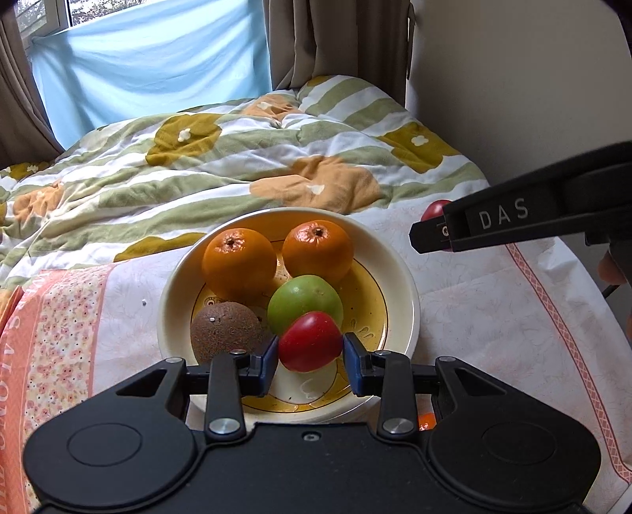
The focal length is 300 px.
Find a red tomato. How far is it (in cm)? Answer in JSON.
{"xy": [312, 341], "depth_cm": 14.1}
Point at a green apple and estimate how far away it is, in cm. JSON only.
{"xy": [301, 295], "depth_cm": 19.3}
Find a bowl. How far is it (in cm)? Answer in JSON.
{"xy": [378, 291], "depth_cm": 24.6}
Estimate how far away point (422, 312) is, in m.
0.24
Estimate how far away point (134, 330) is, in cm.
23.3
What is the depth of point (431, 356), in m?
0.22
